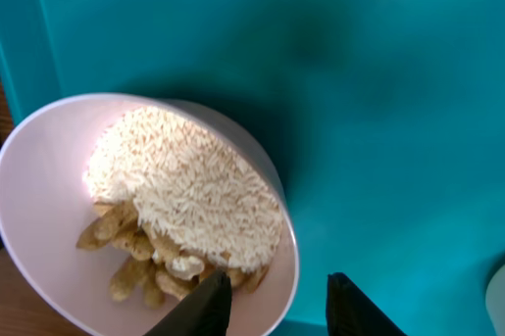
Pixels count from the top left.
<question>offset fingertips→the pink bowl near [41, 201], gripper frame, all three axes
[A] 10 cm to the right, 0 cm up, 4 cm forward
[B] 10 cm to the left, 0 cm up, 4 cm forward</question>
<answer>[B]</answer>
